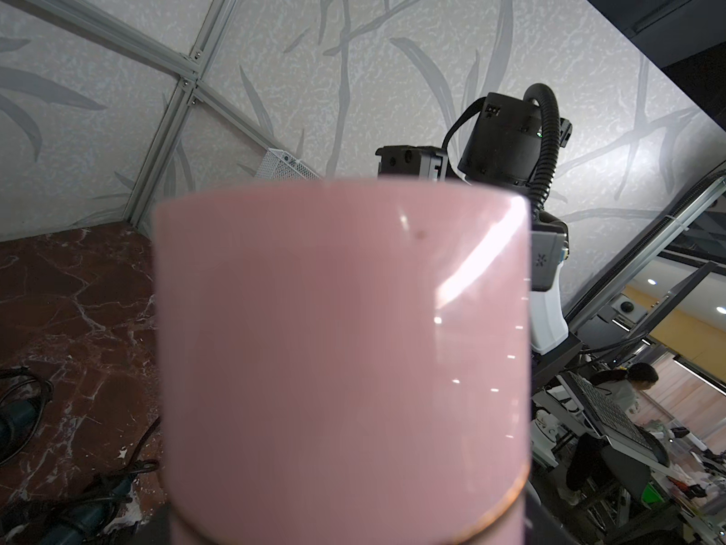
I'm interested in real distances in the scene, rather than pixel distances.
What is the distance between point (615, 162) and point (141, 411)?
3.269 feet

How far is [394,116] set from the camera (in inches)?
27.12

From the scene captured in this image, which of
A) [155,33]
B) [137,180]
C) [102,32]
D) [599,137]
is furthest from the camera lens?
[137,180]

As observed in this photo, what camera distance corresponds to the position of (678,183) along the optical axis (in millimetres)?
661

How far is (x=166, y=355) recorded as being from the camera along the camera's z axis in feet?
0.200

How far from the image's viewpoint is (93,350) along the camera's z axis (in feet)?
1.570

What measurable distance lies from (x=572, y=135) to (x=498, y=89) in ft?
0.602

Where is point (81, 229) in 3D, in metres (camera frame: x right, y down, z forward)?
(-0.605, -0.087, 0.644)

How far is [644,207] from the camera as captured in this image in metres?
0.681

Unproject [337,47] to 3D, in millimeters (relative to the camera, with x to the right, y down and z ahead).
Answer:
(-55, -461, 663)

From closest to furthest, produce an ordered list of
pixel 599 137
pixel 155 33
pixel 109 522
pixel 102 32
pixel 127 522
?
1. pixel 109 522
2. pixel 127 522
3. pixel 102 32
4. pixel 155 33
5. pixel 599 137

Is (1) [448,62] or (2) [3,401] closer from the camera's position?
(2) [3,401]

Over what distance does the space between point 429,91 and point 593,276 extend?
55.4 cm

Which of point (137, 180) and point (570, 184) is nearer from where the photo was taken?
point (570, 184)

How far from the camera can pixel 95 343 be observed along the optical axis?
48.9cm

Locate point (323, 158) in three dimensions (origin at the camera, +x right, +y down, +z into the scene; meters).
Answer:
(-0.094, -0.256, 0.728)

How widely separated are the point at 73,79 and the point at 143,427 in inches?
21.32

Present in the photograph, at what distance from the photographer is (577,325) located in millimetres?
727

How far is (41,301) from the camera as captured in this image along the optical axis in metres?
0.482

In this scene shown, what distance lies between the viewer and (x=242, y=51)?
68.2cm

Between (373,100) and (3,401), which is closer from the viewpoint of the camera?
(3,401)

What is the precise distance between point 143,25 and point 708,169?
1.143 meters

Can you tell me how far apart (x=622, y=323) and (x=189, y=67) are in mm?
1106
